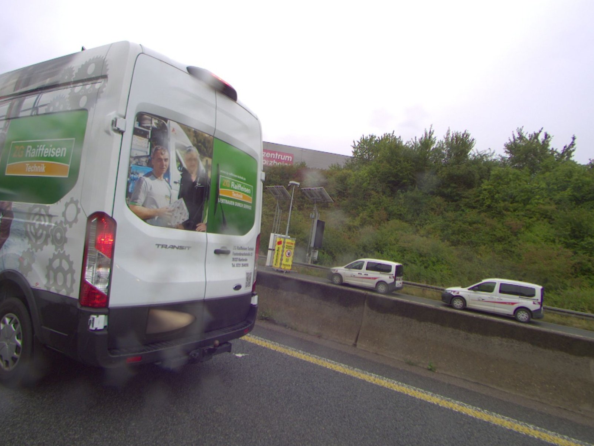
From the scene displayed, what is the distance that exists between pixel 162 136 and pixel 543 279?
25.7m

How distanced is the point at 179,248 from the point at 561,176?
33.4m

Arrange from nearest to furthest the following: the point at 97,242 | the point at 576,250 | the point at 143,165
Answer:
the point at 97,242, the point at 143,165, the point at 576,250

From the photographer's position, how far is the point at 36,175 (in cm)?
286

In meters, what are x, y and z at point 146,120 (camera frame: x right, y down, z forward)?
(-1.06, -0.69, 2.56)

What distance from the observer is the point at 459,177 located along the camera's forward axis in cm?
3423

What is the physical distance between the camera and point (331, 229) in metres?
32.7

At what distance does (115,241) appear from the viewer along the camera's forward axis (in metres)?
2.48

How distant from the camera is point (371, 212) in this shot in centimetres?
3477

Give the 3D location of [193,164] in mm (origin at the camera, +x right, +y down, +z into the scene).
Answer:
(-816, -445, 2869)

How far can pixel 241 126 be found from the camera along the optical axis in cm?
341

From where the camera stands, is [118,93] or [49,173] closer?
[118,93]

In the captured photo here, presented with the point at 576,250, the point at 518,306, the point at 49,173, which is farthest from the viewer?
the point at 576,250

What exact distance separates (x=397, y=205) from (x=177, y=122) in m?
33.3

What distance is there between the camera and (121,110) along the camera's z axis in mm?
2486

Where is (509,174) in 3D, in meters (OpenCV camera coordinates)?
(17.39, -3.84, 30.68)

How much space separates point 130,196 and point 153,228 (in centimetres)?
27

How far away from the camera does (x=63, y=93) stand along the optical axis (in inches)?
112

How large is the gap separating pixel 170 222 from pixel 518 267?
27.3 meters

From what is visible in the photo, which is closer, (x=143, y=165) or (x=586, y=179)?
(x=143, y=165)

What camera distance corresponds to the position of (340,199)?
39.2 meters

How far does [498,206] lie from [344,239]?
12610 mm

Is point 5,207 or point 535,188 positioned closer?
point 5,207
